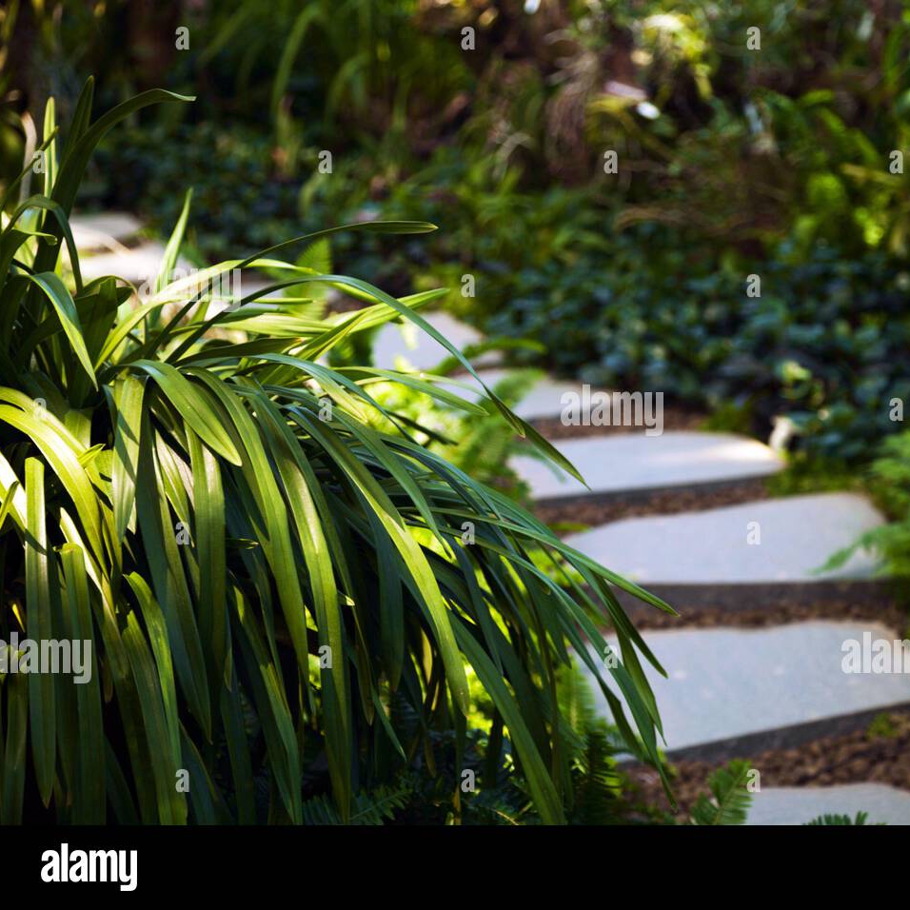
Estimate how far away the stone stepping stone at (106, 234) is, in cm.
548.0
